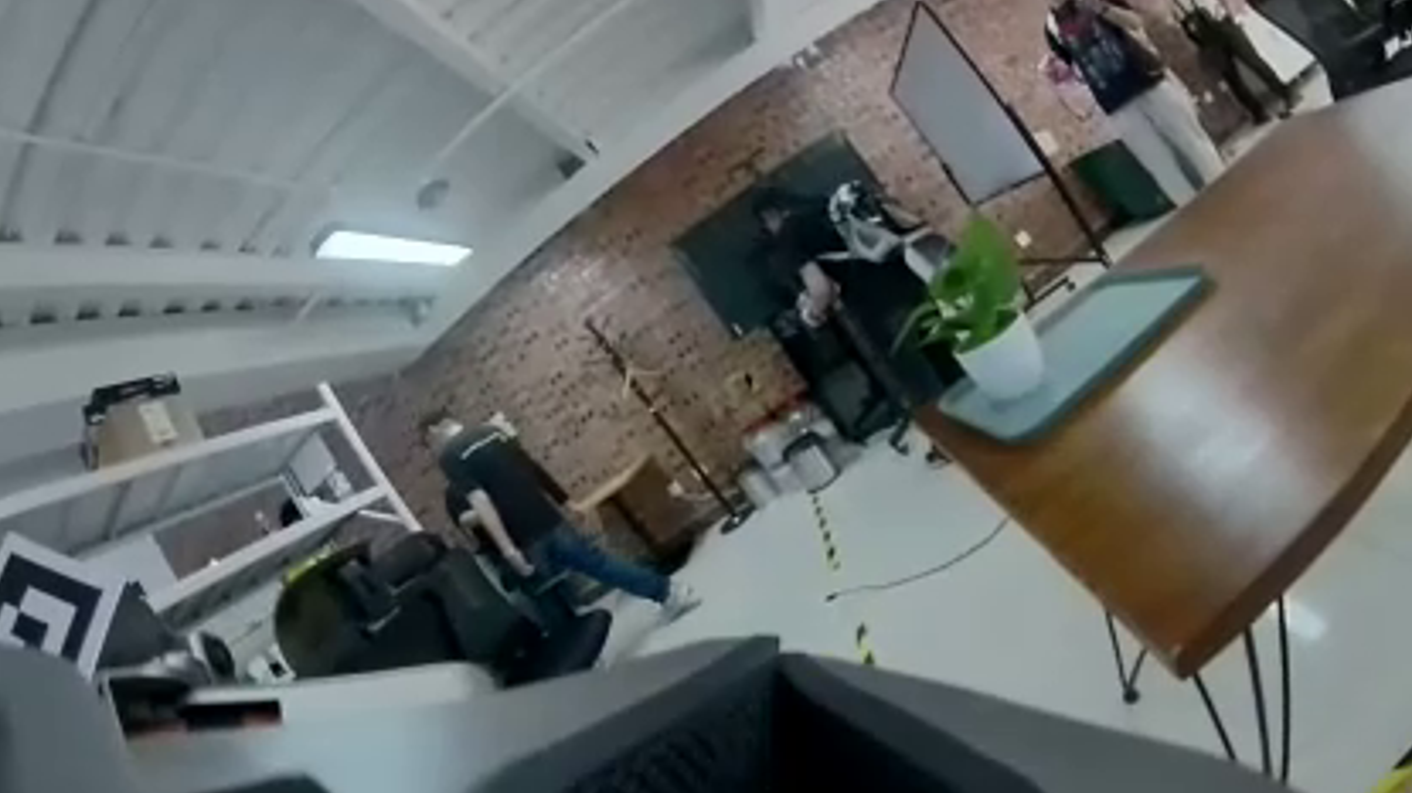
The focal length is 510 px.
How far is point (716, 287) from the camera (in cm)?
290.6
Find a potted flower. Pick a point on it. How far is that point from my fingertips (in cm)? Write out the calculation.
Where the fingertips would meet: at (744, 619), depth ≈ 10.7 cm
Potted flower: at (971, 314), depth ≈ 58.6 cm
Forward = object depth - fingertip depth = 58.6 - 10.7 = 47.9 cm
Right of the fingertips ≈ 23.8 cm
Down from the fingertips ≈ -12.7 cm
Straight-line distance = √(forward² + right² + down²) = √(47.9² + 23.8² + (-12.7)²) = 55.0 cm
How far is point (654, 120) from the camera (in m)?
3.53
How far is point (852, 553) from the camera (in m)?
2.16
